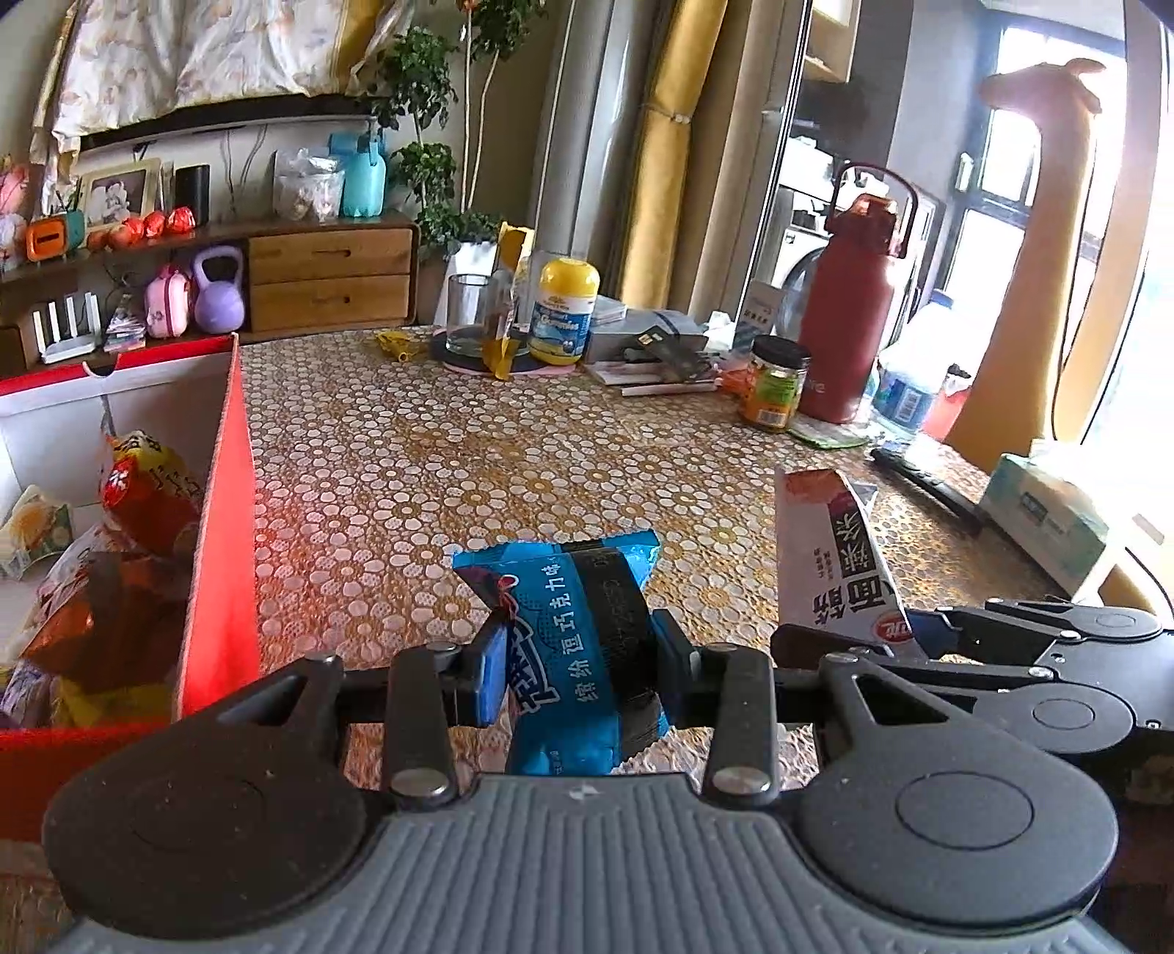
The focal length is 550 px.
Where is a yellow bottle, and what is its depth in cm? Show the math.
Pixel: (569, 282)
Endpoints: (534, 305), (590, 317)
Span in the image = sqrt((590 - 534)**2 + (317 - 305)**2) = 57 px
Real span ~ 5.8 cm
Depth = focal length * real span / span in the image = 550 * 5.8 / 57 = 56.0 cm
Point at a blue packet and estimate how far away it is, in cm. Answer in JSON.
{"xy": [580, 657], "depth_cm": 12.7}
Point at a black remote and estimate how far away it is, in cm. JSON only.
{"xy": [890, 459], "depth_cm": 49.7}
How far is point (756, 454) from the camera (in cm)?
47.7
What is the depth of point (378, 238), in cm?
137.0
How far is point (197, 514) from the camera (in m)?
0.247
